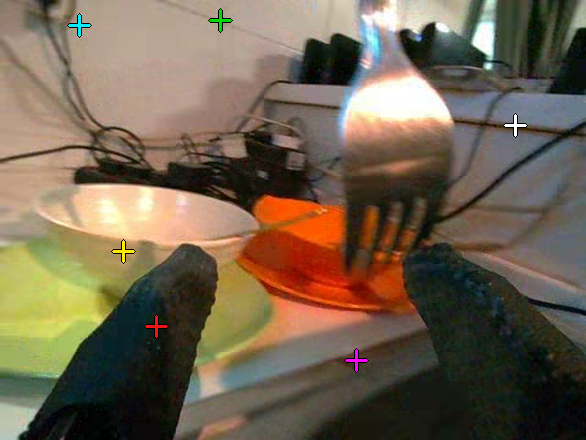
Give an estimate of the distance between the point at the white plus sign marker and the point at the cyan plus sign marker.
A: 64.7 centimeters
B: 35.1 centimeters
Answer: A
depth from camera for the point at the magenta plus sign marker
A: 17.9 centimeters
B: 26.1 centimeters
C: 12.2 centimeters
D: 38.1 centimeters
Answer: B
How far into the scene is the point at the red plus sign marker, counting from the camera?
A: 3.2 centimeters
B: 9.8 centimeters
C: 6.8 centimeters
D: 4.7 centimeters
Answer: C
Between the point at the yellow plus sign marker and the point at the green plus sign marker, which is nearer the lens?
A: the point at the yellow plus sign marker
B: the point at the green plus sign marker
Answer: A
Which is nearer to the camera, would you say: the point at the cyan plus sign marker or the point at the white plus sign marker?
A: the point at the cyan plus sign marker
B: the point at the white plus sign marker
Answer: B
